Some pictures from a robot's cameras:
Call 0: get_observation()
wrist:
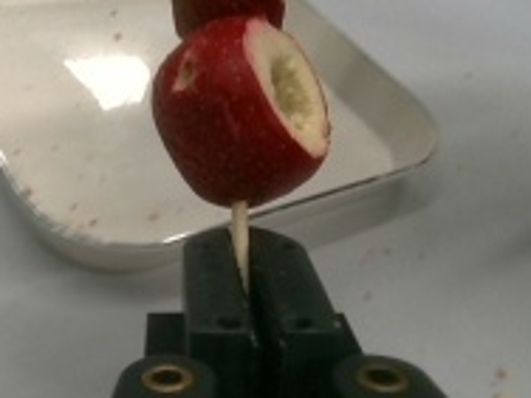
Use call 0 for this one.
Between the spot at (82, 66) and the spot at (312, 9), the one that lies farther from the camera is the spot at (312, 9).
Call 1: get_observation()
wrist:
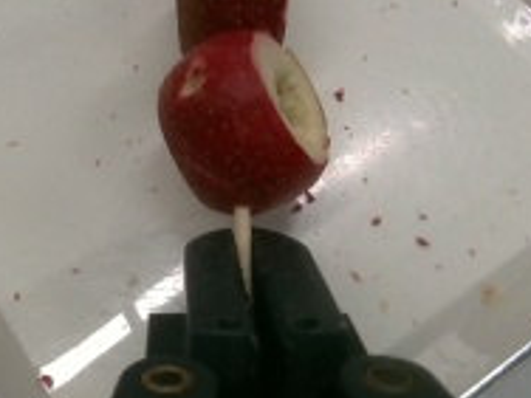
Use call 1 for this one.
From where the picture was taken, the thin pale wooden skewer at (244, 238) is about 0.095 m away.
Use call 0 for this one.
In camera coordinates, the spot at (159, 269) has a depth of 0.165 m.
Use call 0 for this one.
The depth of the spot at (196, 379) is 0.068 m.
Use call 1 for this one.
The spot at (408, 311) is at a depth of 0.119 m.
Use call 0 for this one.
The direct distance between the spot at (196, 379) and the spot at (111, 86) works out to 0.161 m.
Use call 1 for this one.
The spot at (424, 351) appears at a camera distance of 0.116 m.
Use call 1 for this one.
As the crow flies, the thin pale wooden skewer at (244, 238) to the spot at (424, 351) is 0.044 m.
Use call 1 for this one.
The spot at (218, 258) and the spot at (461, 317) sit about 0.053 m from each other.
